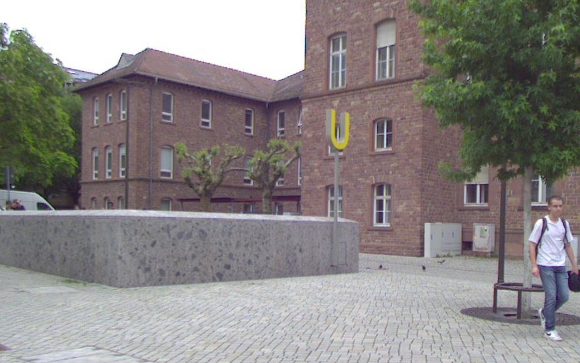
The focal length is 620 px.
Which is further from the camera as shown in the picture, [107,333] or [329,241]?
[329,241]

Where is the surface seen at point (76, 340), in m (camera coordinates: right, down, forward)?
(-2.74, 1.97, 8.01)

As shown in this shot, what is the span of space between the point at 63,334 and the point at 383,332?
14.1 feet

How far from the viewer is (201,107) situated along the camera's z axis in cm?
5550

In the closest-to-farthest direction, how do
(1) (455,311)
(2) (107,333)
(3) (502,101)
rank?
(2) (107,333) < (3) (502,101) < (1) (455,311)

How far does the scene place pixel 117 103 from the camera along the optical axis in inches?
1951

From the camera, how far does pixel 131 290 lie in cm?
1243

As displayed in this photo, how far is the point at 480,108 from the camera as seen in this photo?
994 centimetres

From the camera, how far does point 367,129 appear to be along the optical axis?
27160mm

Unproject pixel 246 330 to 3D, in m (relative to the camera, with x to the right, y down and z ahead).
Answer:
(-0.60, 1.96, 8.41)

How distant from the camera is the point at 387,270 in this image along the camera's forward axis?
19.3 m

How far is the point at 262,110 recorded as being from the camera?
185 feet

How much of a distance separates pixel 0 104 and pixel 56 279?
1938cm

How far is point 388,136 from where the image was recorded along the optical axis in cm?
2826

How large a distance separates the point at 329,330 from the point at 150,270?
592 centimetres

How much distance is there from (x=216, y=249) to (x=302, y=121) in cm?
1645

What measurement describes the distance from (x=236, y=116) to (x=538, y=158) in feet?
150

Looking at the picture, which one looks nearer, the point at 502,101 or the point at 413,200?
the point at 502,101

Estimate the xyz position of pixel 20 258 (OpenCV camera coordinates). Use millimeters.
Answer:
(-6930, 1929, 16304)

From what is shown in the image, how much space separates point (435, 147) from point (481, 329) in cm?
1795

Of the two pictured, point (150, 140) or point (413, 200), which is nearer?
point (413, 200)

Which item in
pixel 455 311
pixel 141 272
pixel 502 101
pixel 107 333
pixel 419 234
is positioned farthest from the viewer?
pixel 419 234

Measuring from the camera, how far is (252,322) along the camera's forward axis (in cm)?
904
